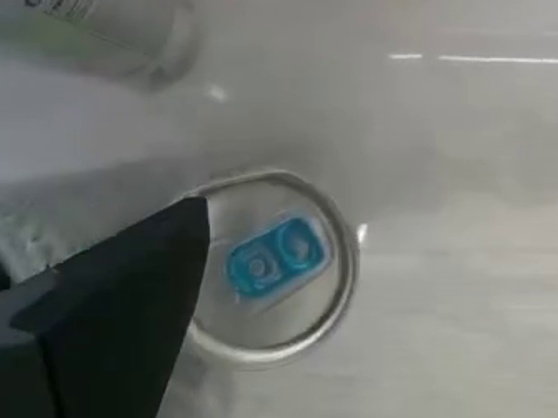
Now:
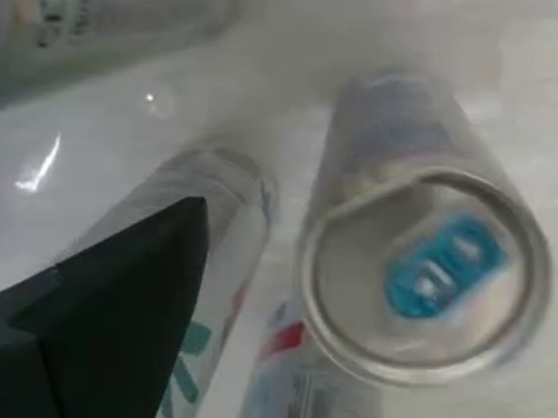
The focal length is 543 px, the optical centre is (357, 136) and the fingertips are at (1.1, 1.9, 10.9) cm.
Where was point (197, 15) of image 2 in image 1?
[150, 55]
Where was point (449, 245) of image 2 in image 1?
[282, 237]
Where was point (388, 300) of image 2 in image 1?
[227, 272]
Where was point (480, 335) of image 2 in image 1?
[295, 325]
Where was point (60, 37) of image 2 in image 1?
[41, 5]
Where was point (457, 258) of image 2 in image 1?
[287, 250]
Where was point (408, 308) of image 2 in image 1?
[241, 284]
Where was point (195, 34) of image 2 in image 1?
[144, 72]
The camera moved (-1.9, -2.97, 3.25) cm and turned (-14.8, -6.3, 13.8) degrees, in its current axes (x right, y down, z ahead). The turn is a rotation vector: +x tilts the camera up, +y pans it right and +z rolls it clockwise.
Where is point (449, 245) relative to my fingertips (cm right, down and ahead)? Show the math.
In image 1: (282, 237)
Lens distortion: small
Corrected for the turn = (282, 237) rotated by (14.8, 6.3, -13.8) degrees = (352, 104)
Shift in y = 104 - 245 = -141 px
Pixels from centre = 104 - 136 = -32 px
Depth = (focal length * move down - pixels from centre * move ahead) / shift = (543 * (-2.97) - (-32) * 3.25) / (-141) = (-1612.71 - (-104)) / (-141) = -1508.71 / (-141) = 10.7 cm
Right of the camera = (x - centre x) * depth / focal length = (449 - 357) * 10.7 / 543 = 1.8 cm
Down from the camera = (y - centre y) * depth / focal length = (245 - 136) * 10.7 / 543 = 2.1 cm
Offset = (right, down, depth) - fingertips = (1.8, 2.1, 10.7) - (1.1, 1.9, 10.9) = (0.7, 0.2, -0.2) cm
Is that point where the fingertips would close? yes
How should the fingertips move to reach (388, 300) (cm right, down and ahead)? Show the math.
In image 1: (227, 272)
Lens distortion: small
Corrected for the turn = (227, 272) rotated by (14.8, 6.3, -13.8) degrees = (310, 148)
Shift in y = 148 - 300 = -152 px
Pixels from centre = 148 - 136 = 12 px
Depth = (focal length * move down - pixels from centre * move ahead) / shift = (543 * (-2.97) - 12 * 3.25) / (-152) = (-1612.71 - 39) / (-152) = -1651.71 / (-152) = 10.9 cm
Right of the camera = (x - centre x) * depth / focal length = (388 - 357) * 10.9 / 543 = 0.6 cm
Down from the camera = (y - centre y) * depth / focal length = (300 - 136) * 10.9 / 543 = 3.3 cm
Offset = (right, down, depth) - fingertips = (0.6, 3.3, 10.9) - (1.1, 1.9, 10.9) = (-0.5, 1.4, 0.0) cm
Is that point where the fingertips would close? maybe
